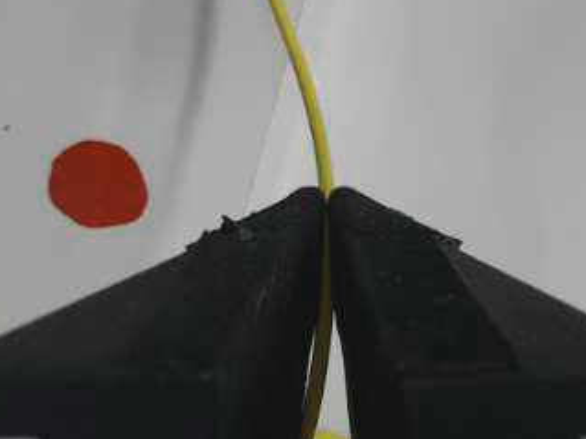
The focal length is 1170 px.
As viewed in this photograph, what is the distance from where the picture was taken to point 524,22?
0.717 ft

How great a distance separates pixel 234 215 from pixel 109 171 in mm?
23

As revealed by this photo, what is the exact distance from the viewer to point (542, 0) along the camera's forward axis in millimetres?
217

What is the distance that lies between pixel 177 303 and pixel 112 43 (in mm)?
107

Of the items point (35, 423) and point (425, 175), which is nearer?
point (35, 423)

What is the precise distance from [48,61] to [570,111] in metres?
0.098

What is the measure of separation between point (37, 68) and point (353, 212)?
7.6 cm

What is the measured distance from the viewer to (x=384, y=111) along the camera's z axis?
0.222m

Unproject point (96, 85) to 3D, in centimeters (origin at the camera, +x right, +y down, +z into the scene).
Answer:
(-3.3, -2.3, 19.8)

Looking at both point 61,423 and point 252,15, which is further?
point 252,15

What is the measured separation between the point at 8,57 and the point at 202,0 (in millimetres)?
34

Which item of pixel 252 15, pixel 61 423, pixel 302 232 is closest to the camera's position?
pixel 61 423

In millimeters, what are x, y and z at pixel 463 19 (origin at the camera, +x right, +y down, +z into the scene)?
(32, -38, 218)

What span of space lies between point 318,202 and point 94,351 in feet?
0.254

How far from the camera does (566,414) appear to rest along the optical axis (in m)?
0.073

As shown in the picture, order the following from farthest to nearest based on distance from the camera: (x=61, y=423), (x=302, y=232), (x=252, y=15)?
1. (x=252, y=15)
2. (x=302, y=232)
3. (x=61, y=423)

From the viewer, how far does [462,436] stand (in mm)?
72

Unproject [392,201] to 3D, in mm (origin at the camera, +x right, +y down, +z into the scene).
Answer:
(19, -4, 226)

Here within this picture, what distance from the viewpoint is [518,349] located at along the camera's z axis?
8.7 centimetres

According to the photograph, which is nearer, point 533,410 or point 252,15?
point 533,410

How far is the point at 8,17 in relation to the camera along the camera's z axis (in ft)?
0.637

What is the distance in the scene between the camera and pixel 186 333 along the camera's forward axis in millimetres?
89

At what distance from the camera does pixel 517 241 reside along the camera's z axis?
9.04 inches
